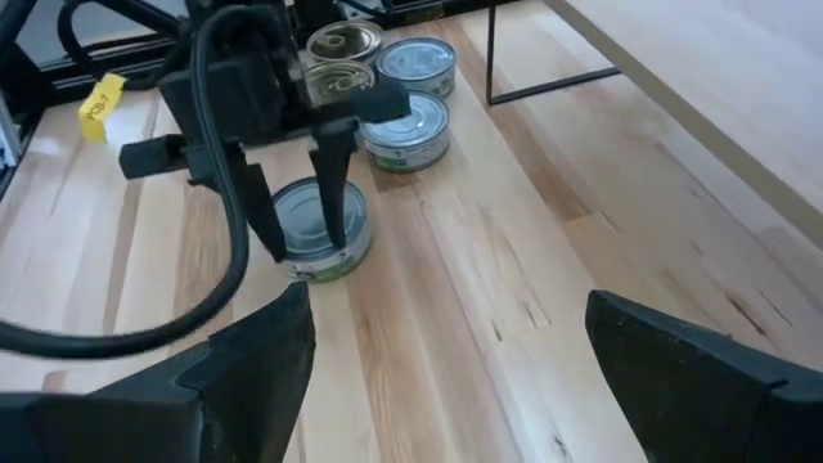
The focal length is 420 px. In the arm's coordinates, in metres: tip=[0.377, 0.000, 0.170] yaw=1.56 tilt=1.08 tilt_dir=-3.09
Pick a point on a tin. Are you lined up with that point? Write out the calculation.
Tin: pixel (406, 142)
Going straight down, the gripper lands: below the image
Error right in the image ≈ -0.035 m
Error up in the image ≈ 0.249 m
Image right, in the arm's axes = (cos(yaw), sin(yaw)) = (cos(1.56), sin(1.56)) = (0.011, 1.000)
Image up, in the arm's axes = (-sin(yaw), cos(yaw)) = (-1.000, 0.011)
Move = error right * image right + error up * image up = -0.035 * (0.011, 1.000) + 0.249 * (-1.000, 0.011) = (-0.249, -0.032) m
Target = tip + move = (0.377, 0.000) + (-0.249, -0.032) = (0.128, -0.032) m
Length of the move = sqrt((-0.249)^2 + (-0.032)^2) = 0.251 m
Lined up (within 0.02 m)? 0.251 >= 0.02, so no
